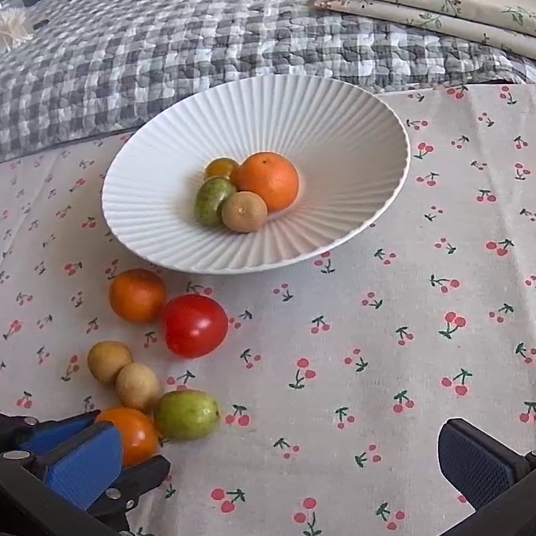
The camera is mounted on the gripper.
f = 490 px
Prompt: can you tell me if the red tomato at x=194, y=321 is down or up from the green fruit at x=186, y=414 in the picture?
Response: up

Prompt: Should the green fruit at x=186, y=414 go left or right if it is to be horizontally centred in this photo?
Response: right

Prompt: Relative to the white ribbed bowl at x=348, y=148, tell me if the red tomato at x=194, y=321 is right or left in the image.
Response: left

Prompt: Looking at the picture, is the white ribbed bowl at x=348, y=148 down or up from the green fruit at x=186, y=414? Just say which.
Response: up

